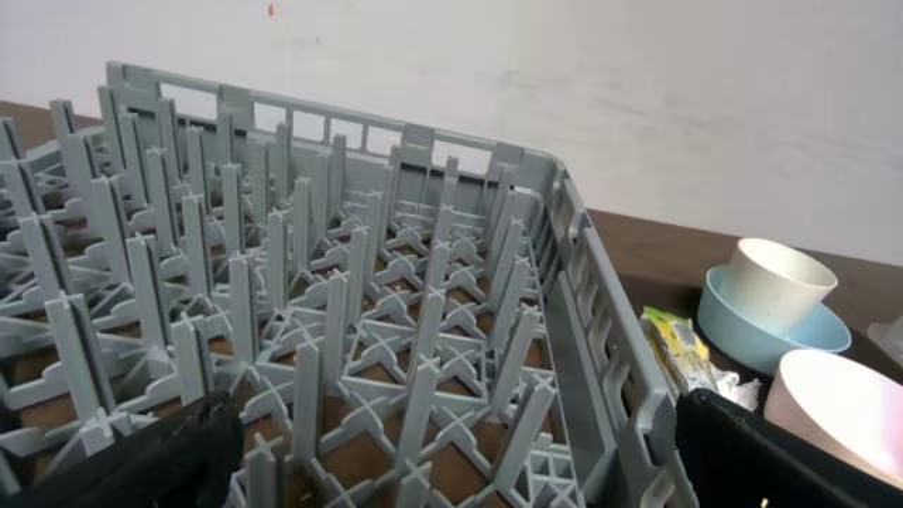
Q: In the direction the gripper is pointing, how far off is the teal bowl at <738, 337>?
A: approx. 24.4 centimetres
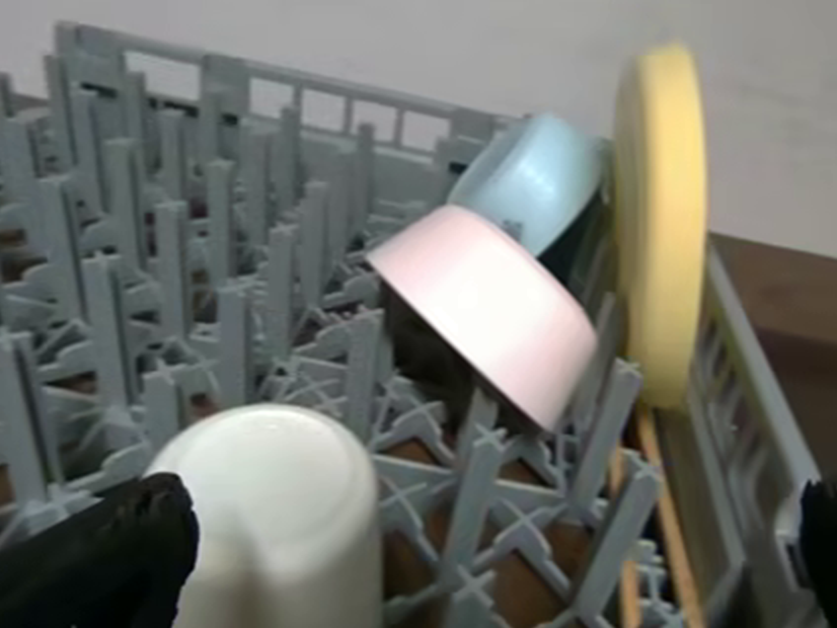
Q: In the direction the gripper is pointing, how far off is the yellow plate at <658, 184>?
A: approx. 18.1 centimetres
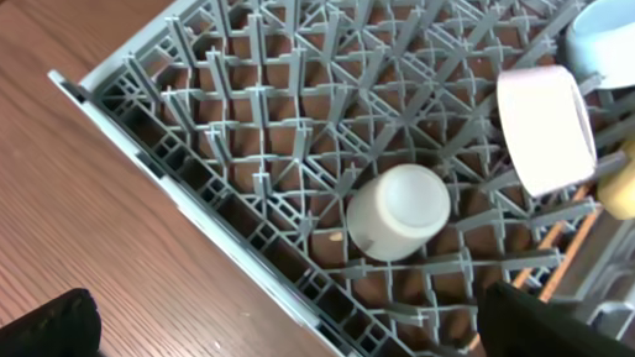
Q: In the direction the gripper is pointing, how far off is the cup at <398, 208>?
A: approx. 18.1 centimetres
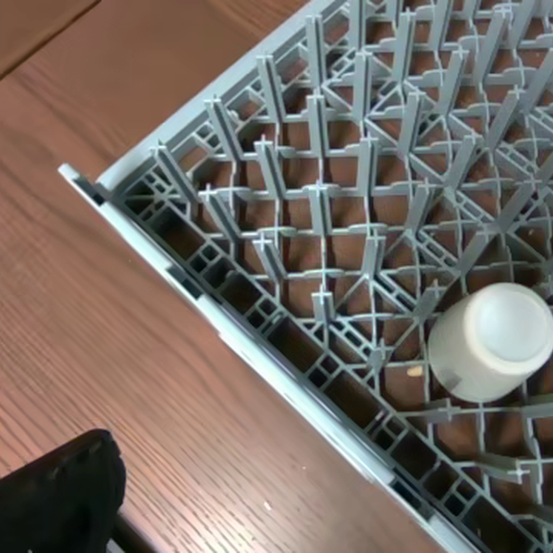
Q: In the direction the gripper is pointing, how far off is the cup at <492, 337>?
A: approx. 17.9 centimetres
